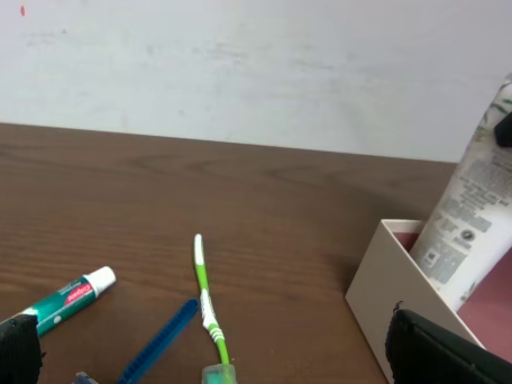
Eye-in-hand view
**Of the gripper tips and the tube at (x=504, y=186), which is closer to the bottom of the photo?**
The gripper tips.

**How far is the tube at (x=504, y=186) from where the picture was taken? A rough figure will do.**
21cm.

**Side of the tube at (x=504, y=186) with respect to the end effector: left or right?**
Right.

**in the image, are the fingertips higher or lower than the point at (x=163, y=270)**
Lower.

